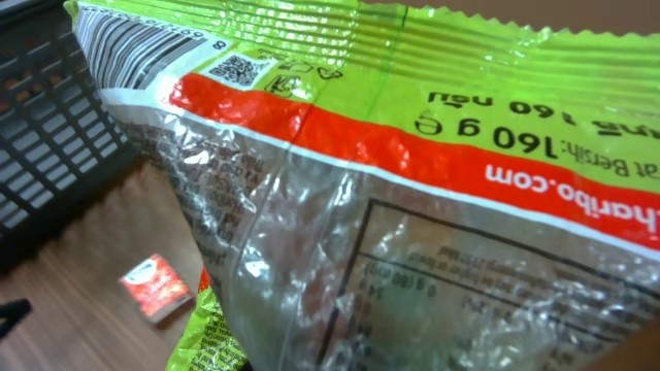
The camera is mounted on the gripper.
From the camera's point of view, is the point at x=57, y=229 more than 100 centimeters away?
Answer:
no
